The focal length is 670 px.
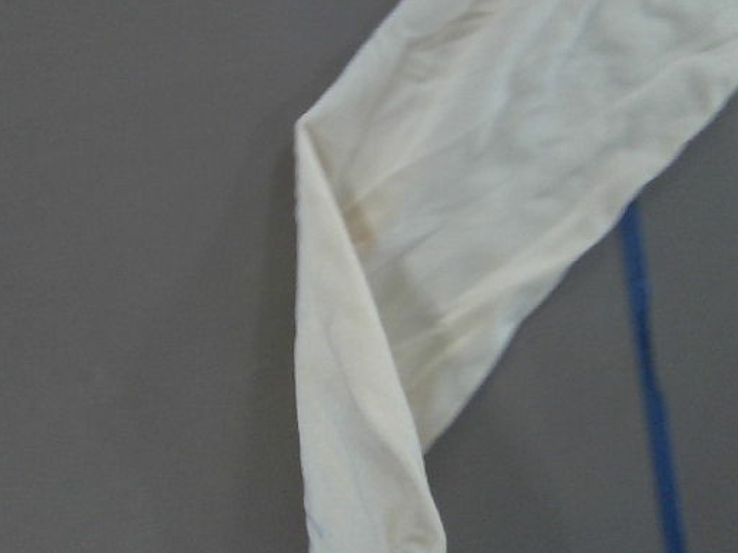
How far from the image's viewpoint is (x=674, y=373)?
0.841ft

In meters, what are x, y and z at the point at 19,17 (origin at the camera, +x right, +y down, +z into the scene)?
(-0.096, -0.071, 0.183)

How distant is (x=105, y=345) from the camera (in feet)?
0.651

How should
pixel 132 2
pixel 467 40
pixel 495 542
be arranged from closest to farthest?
1. pixel 132 2
2. pixel 467 40
3. pixel 495 542

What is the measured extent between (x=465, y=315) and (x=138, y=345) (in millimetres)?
104

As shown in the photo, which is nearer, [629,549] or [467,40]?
[467,40]

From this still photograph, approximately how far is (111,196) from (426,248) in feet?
0.320

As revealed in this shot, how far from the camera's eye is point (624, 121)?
235 millimetres

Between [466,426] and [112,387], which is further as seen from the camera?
[466,426]

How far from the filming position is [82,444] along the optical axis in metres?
0.200

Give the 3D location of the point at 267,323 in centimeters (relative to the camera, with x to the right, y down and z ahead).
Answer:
(-3.2, 1.5, 21.1)

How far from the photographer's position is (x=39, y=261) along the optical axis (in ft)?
0.627

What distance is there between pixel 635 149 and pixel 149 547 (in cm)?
21.1

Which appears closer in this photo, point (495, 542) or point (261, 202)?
point (261, 202)

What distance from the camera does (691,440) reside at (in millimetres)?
262

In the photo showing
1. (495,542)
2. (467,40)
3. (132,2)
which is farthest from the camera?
(495,542)

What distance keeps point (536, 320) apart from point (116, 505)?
14.9cm

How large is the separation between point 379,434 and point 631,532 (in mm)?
142

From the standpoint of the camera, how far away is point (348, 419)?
0.182 metres

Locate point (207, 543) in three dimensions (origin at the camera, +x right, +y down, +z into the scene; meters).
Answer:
(-0.051, 0.085, 0.213)

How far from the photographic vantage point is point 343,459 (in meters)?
0.184

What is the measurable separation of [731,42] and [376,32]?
0.139 meters

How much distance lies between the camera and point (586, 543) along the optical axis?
25.1 cm
